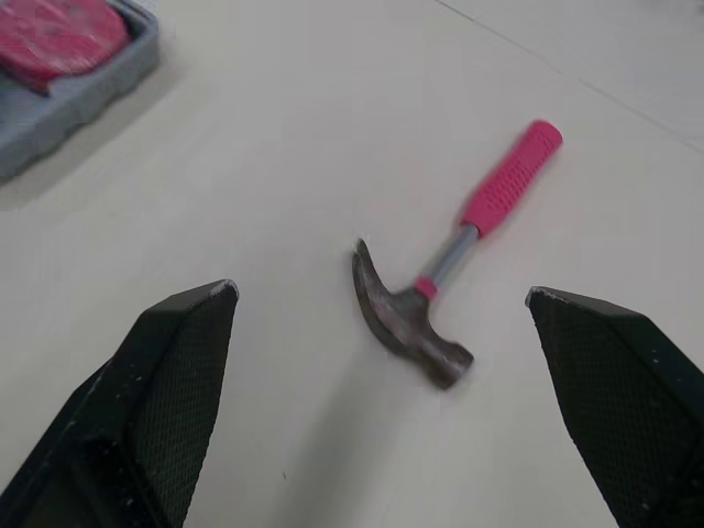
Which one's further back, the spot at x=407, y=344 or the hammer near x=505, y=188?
hammer near x=505, y=188
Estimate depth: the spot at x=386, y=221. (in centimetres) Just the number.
21.9
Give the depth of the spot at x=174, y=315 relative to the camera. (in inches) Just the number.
2.9
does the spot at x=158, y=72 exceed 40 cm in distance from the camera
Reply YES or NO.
NO.
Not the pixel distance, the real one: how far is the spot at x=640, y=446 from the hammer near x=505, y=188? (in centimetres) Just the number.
18.3
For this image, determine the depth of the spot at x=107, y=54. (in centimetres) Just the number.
20.5
